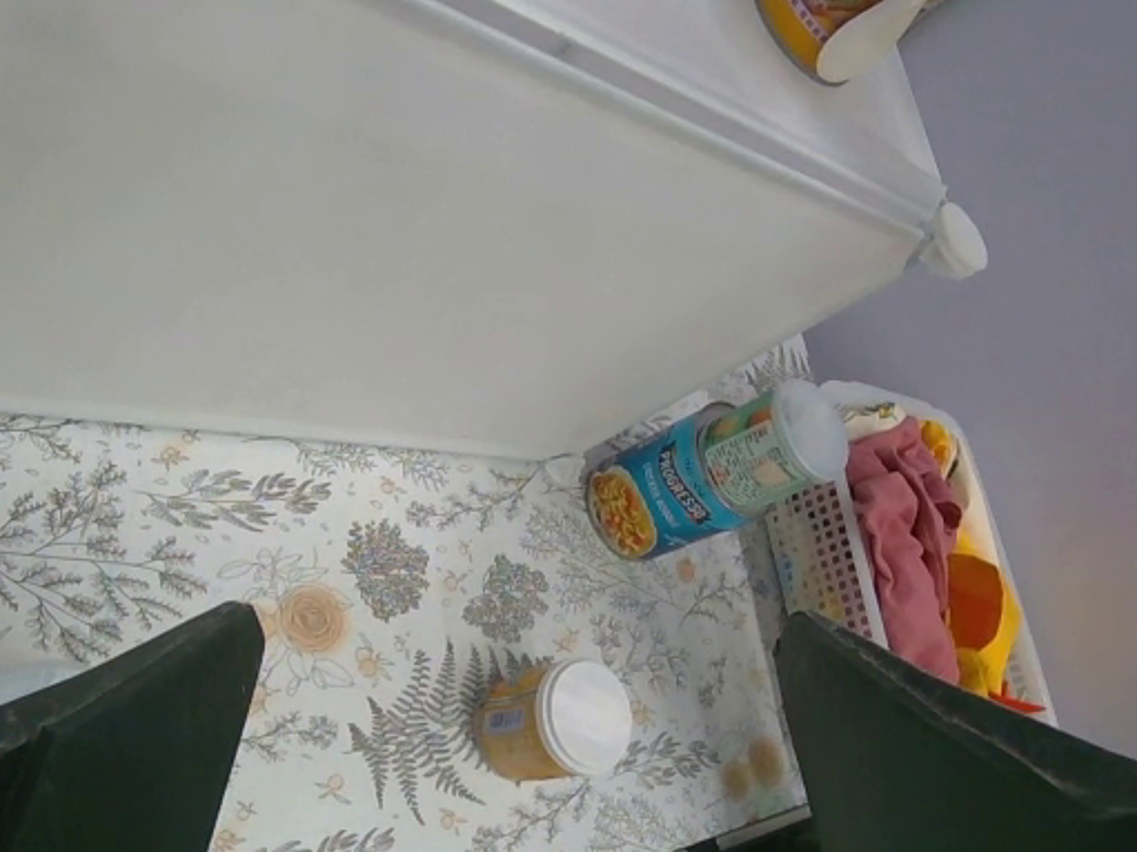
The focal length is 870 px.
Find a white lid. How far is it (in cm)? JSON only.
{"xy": [586, 719], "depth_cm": 48.6}
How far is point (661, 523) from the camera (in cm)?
60.2
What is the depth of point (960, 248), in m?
0.398
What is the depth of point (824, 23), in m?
0.364
